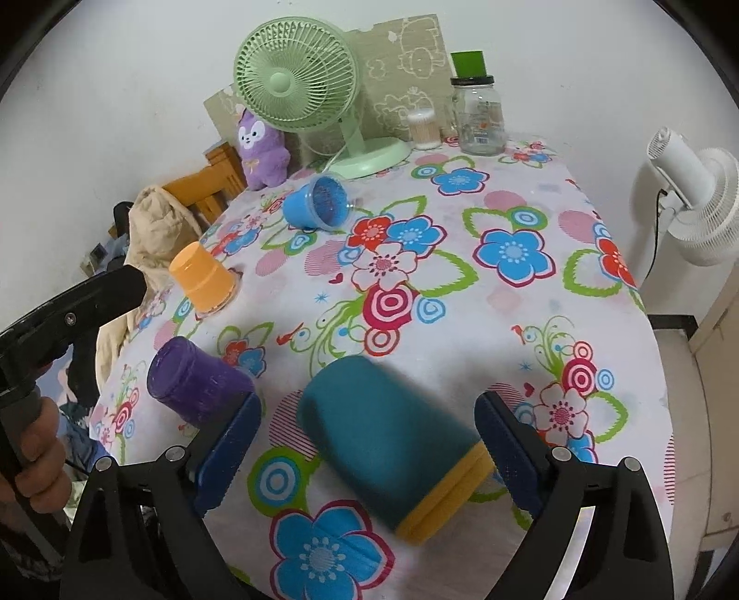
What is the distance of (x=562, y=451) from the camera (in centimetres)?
6.5

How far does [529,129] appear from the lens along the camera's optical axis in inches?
17.15

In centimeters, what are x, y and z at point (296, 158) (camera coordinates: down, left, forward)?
(-39.8, 17.9, 62.2)

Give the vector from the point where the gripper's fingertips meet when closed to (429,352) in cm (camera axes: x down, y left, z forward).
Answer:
(-0.9, -4.6, 8.1)

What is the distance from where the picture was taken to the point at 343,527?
145mm

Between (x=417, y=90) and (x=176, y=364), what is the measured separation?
0.617 m

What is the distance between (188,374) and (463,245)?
0.272 meters

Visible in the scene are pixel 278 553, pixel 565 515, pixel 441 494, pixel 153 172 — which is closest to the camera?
pixel 565 515

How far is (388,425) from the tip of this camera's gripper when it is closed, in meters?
0.020

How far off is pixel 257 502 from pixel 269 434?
0.191ft

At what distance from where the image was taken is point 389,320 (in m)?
0.242

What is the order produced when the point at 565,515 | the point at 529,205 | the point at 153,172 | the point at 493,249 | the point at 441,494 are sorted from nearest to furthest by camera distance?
the point at 565,515 → the point at 441,494 → the point at 493,249 → the point at 529,205 → the point at 153,172

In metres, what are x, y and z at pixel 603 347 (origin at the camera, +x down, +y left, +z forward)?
(0.024, -0.180, 0.160)

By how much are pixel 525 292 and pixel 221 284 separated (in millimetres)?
335

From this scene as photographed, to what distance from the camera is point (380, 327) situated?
239 mm

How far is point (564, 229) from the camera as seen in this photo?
246mm

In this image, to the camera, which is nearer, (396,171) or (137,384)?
(137,384)

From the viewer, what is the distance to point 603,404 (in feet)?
0.449

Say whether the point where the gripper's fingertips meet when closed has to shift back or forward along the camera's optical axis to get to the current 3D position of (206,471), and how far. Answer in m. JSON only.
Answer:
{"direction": "back", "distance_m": 0.066}

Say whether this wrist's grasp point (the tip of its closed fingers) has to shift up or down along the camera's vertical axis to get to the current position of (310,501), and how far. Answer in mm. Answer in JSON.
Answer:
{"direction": "down", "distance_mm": 91}

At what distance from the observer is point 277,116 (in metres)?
0.365

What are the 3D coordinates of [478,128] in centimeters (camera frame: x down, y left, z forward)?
(-30.3, -17.9, 36.1)

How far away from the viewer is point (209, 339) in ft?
1.000

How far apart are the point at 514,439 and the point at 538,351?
130mm

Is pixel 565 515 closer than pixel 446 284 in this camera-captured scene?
Yes

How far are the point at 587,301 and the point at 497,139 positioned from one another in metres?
0.337
